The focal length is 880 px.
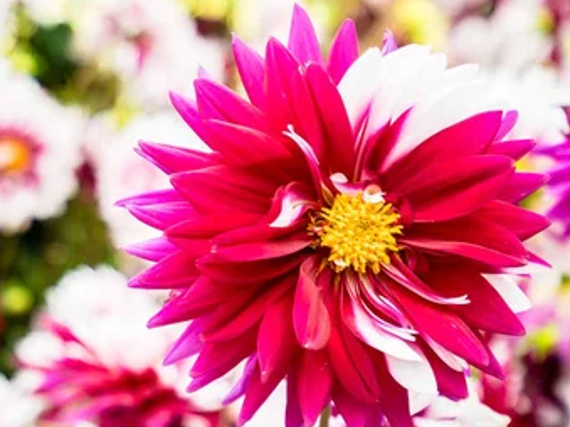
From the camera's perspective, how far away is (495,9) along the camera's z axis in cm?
90

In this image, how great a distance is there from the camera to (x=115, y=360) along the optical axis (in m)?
0.48

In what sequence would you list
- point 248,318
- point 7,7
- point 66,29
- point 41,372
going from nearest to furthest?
point 248,318, point 41,372, point 7,7, point 66,29

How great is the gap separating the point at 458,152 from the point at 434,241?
0.03m

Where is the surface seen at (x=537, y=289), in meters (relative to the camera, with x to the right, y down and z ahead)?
(0.19, 0.06, 0.68)

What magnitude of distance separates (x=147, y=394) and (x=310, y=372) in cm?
19

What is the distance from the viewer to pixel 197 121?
327 millimetres

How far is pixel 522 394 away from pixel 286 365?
0.30m

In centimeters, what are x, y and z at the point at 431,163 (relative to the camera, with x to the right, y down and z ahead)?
(5, -2, 33)

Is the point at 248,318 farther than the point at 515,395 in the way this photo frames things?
No

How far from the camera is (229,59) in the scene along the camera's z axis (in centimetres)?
83

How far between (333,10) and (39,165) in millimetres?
382

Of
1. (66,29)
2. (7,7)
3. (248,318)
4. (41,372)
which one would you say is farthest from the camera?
(66,29)

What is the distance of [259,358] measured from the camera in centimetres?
30

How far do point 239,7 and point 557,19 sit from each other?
0.30 metres

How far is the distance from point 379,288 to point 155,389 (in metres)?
0.18

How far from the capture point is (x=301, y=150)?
329 millimetres

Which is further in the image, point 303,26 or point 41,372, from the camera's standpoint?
point 41,372

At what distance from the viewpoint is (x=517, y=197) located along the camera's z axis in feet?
1.10

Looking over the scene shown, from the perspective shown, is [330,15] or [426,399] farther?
[330,15]

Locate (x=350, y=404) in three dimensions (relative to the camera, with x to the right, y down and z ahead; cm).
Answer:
(2, 7, 31)

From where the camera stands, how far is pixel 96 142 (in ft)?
2.45

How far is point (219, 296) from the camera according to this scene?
12.2 inches
